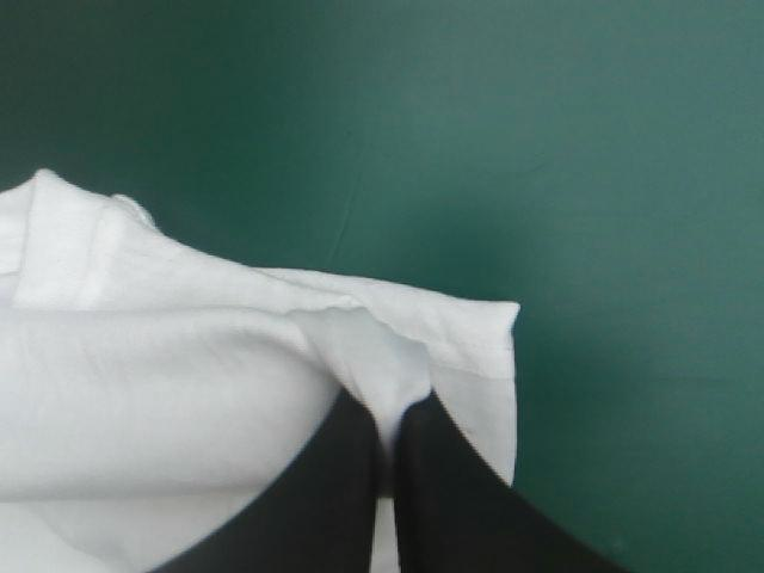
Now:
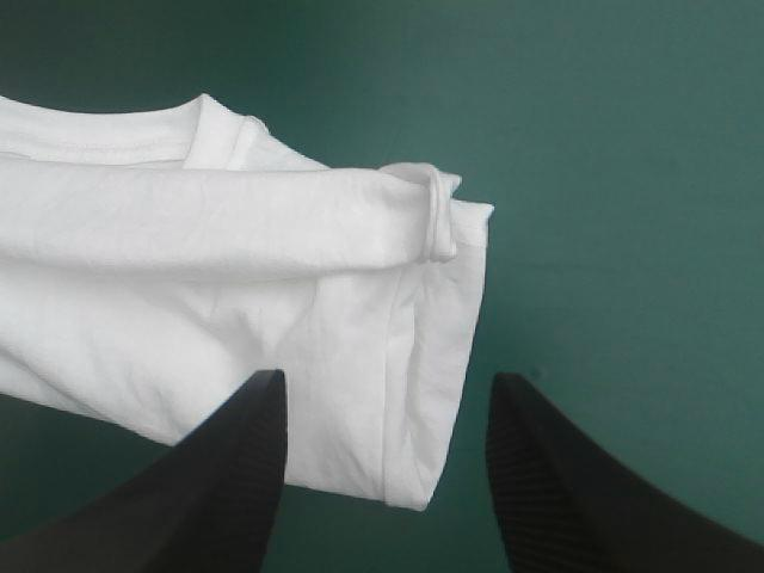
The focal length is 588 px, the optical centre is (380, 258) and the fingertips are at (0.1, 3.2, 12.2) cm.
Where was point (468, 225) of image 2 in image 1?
[479, 343]
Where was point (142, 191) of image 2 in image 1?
out of view
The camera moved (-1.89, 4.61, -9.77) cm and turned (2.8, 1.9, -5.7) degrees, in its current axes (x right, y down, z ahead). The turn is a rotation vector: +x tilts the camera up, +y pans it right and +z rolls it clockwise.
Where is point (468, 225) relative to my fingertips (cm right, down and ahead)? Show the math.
In image 1: (479, 343)
Lens distortion: small
With the camera's turn undone = (479, 343) rotated by (-2.8, -1.9, 5.7) degrees = (449, 381)
Disparity in y = 381 - 225 = 156 px
Pixels from centre = 381 - 258 = 123 px
Depth = (focal length · move down - pixels from centre · move ahead) / disparity = (588 · 4.61 - 123 · (-9.77)) / 156 = (2710.68 - (-1201.71)) / 156 = 3912.39 / 156 = 25.1 cm
Right of the camera = (x - centre x) · depth / focal length = (468 - 380) · 25.1 / 588 = 3.8 cm
Down from the camera = (y - centre y) · depth / focal length = (225 - 258) · 25.1 / 588 = -1.4 cm
Offset = (right, down, depth) - fingertips = (3.8, -1.4, 25.1) - (0.1, 3.2, 12.2) = (3.7, -4.6, 12.9) cm
Is that point where the fingertips would close? no
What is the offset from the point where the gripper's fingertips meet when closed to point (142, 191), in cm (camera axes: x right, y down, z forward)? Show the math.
In image 1: out of view, so can't triangulate
Depth ≈ 24.9 cm
Right of the camera = (x - centre x) · depth / focal length = (142 - 380) · 24.9 / 588 = -10.1 cm
Down from the camera = (y - centre y) · depth / focal length = (191 - 258) · 24.9 / 588 = -2.8 cm
Offset = (right, down, depth) - fingertips = (-10.1, -2.8, 24.9) - (0.1, 3.2, 12.2) = (-10.2, -6.0, 12.7) cm
Is that point where the fingertips would close? no
